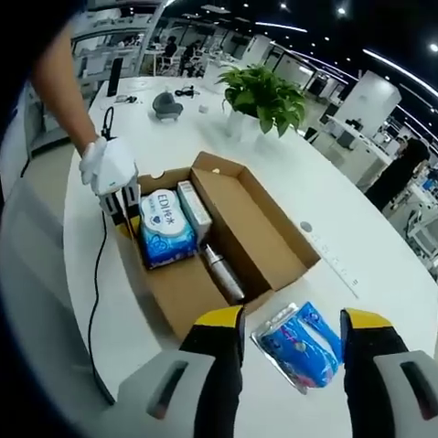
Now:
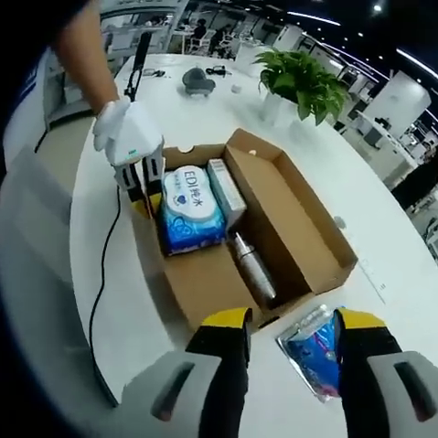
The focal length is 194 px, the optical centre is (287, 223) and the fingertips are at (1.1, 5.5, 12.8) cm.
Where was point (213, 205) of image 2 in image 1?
[183, 222]
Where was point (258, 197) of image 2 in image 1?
[220, 211]
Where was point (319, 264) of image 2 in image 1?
[285, 266]
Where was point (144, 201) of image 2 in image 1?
[125, 224]
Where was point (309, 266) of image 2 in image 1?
[273, 268]
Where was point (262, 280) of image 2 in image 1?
[230, 283]
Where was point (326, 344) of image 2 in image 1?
[294, 335]
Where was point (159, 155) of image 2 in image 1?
[135, 183]
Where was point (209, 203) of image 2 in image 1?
[180, 220]
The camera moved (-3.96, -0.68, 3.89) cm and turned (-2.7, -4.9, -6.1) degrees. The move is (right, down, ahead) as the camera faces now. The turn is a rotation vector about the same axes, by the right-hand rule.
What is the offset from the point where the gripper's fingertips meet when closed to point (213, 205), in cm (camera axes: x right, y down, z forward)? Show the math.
Same point in image 1: (183, 222)
Lens distortion: too large to triangulate
Depth: about 26.4 cm
Right of the camera: about -10.7 cm
Down from the camera: about -2.6 cm
From the fingertips = (right, down, depth) - fingertips = (-10.7, -2.6, 26.4) - (1.1, 5.5, 12.8) = (-11.8, -8.1, 13.6) cm
Between the fingers? no
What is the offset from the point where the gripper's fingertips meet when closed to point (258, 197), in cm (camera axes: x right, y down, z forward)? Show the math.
Same point in image 1: (220, 211)
Lens distortion: too large to triangulate
Depth: about 28.0 cm
Right of the camera: about -4.3 cm
Down from the camera: about -3.9 cm
From the fingertips = (right, down, depth) - fingertips = (-4.3, -3.9, 28.0) - (1.1, 5.5, 12.8) = (-5.4, -9.4, 15.2) cm
Between the fingers? no
